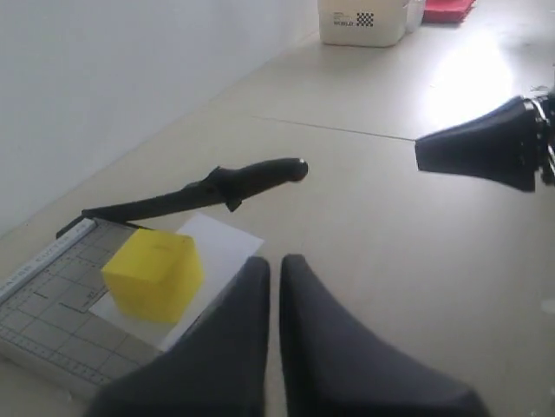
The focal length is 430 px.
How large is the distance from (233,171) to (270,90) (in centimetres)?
60.2

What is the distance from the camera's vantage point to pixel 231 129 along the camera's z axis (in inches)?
32.58

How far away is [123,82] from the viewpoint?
727mm

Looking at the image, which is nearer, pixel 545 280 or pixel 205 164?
pixel 545 280

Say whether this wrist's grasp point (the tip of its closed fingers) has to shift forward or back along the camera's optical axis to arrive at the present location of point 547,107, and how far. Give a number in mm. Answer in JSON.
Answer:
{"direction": "forward", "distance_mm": 132}

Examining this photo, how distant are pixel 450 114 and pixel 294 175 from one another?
1.726 feet

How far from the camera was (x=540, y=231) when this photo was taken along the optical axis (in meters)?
0.50

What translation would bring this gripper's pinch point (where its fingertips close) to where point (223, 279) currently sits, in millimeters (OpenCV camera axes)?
(-56, 61, 322)

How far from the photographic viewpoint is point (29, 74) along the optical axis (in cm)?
58.5

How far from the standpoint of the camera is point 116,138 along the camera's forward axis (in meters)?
0.75

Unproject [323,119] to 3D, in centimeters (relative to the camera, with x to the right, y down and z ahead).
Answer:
(9.1, -13.4, 82.0)

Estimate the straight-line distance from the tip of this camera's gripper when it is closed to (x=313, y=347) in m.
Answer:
0.05

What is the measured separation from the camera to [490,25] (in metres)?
1.20

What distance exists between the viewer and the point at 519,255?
0.47 meters

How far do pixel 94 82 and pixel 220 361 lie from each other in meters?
0.70

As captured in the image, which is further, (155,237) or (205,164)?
(205,164)

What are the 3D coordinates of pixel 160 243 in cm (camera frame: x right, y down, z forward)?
(-10.9, 5.2, 40.8)

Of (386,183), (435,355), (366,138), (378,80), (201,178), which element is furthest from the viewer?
(378,80)

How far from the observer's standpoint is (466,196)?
574 mm

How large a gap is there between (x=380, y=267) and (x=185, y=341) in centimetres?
43.6

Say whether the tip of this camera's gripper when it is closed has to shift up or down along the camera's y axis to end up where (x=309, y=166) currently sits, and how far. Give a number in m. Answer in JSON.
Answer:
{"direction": "up", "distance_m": 0.068}

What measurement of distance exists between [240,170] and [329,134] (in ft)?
1.28

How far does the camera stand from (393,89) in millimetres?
904

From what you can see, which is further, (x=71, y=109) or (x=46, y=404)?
(x=71, y=109)

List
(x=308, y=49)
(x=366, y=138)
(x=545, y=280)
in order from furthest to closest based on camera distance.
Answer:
1. (x=308, y=49)
2. (x=366, y=138)
3. (x=545, y=280)

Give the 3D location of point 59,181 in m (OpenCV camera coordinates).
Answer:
(-0.336, -0.012, 0.670)

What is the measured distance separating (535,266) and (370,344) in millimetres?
471
